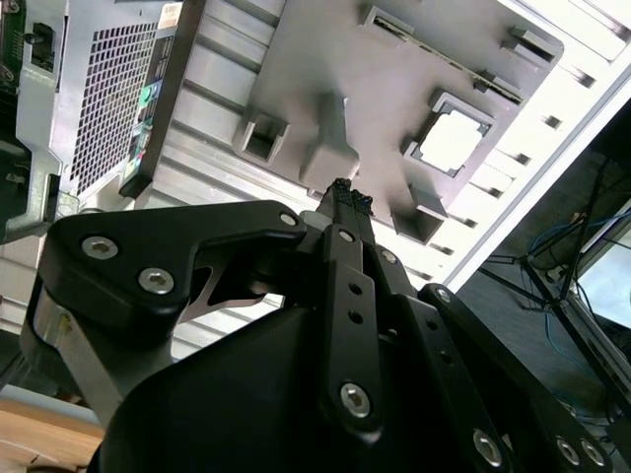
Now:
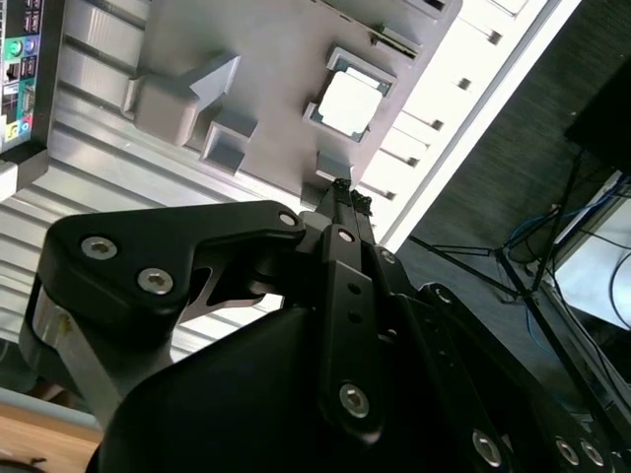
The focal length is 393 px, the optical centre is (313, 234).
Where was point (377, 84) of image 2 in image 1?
[478, 125]
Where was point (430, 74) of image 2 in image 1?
[524, 114]
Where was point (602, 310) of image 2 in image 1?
[623, 316]
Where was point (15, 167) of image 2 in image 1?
[133, 201]
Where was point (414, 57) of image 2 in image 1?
[519, 103]
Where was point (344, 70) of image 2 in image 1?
[448, 113]
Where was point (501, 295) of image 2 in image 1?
[522, 301]
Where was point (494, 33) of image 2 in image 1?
[586, 76]
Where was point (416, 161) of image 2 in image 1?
[500, 192]
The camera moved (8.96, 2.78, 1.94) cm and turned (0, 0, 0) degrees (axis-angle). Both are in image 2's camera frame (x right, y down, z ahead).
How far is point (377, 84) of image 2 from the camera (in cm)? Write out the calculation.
Match in image 1: (478, 125)
Lens distortion: small
Corrected for the turn = (478, 125) rotated by (0, 0, 0) degrees = (478, 125)
Parallax in x = 478 - 377 = 101 px
Pixels from centre = 478 - 313 = 165 px
Depth = (focal length × move right - pixels from centre × move ahead) / parallax = (393 × 8.96 - 165 × 1.94) / 101 = (3521.28 - 320.1) / 101 = 3201.18 / 101 = 31.7 cm
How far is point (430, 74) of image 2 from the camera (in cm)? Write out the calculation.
Match in image 1: (524, 114)
Lens distortion: small
Corrected for the turn = (524, 114) rotated by (0, 0, 0) degrees = (524, 114)
Parallax in x = 524 - 430 = 94 px
Pixels from centre = 524 - 313 = 211 px
Depth = (focal length × move right - pixels from centre × move ahead) / parallax = (393 × 8.96 - 211 × 1.94) / 94 = (3521.28 - 409.34) / 94 = 3111.94 / 94 = 33.1 cm
